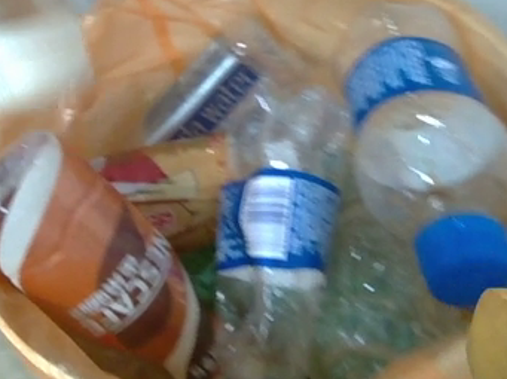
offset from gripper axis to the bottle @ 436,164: right by 9 centimeters, down by 4 centimeters
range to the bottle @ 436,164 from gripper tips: 15 centimeters
